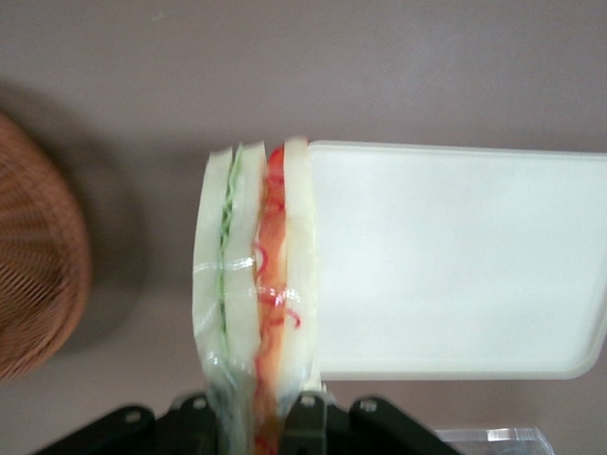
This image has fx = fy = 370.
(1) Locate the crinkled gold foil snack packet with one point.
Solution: This image doesn't seem to have a crinkled gold foil snack packet in it.
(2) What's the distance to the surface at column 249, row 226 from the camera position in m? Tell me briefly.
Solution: The depth is 0.133 metres.
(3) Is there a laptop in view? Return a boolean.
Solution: False
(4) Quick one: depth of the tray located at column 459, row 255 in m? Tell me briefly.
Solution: It's about 0.404 metres away.
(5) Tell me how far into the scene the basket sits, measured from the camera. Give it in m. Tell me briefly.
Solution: I'd say 0.378 metres.
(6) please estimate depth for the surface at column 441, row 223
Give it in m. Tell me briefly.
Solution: Around 0.391 metres.
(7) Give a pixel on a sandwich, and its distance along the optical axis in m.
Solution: column 255, row 295, 0.125 metres
